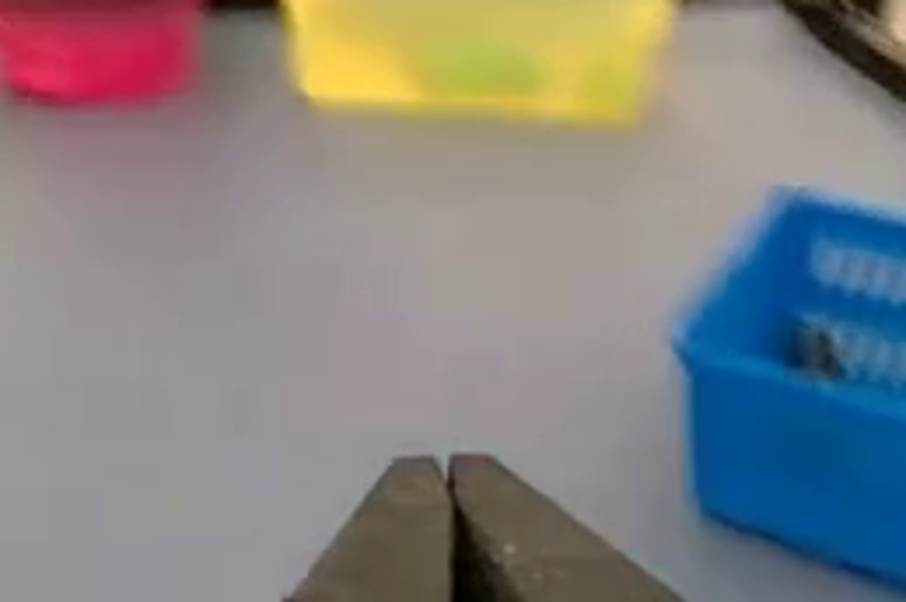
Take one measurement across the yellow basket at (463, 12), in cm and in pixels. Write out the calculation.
Actual size: about 18.2 cm
Edge pixels: (283, 4), (671, 25)
Size in pixels = sqrt((671 - 283)^2 + (25 - 4)^2) = 389 px
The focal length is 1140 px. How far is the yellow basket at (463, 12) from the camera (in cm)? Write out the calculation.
Distance from the camera = focal length * actual size / size in pixels = 1140 * 18.2 / 389 = 53.3 cm
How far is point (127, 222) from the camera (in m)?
0.457
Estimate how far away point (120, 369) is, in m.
0.366
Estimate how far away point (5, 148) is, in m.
0.523
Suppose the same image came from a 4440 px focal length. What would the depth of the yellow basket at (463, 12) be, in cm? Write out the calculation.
Distance from the camera = focal length * actual size / size in pixels = 4440 * 18.2 / 389 = 207.7 cm
